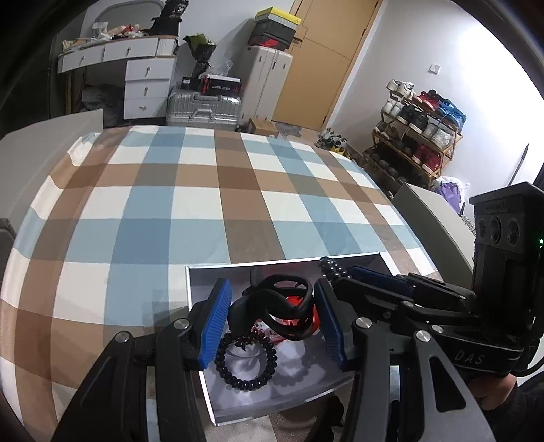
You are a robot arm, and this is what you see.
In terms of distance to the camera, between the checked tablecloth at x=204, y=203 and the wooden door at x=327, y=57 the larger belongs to the wooden door.
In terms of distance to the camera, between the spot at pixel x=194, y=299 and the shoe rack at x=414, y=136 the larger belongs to the shoe rack at x=414, y=136.
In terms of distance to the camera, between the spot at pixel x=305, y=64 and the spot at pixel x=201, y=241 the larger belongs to the spot at pixel x=305, y=64.
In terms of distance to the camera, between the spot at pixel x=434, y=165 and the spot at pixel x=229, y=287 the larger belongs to the spot at pixel x=434, y=165.
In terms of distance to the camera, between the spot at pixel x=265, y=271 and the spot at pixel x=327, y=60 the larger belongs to the spot at pixel x=327, y=60.
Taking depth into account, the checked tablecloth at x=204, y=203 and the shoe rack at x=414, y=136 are 1664 mm apart.
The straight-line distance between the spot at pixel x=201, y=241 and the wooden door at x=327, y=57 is 2342 mm.
